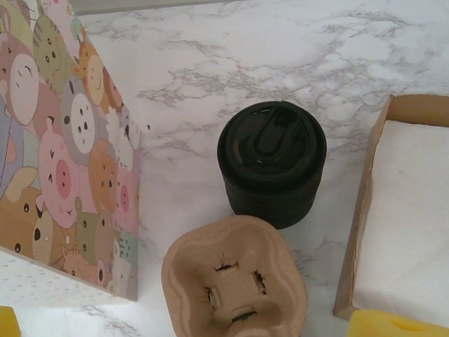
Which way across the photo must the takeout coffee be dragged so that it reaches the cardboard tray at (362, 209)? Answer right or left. right
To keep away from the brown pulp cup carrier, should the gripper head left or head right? left
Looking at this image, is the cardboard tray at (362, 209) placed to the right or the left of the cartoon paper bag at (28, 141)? right
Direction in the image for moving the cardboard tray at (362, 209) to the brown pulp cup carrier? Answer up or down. down
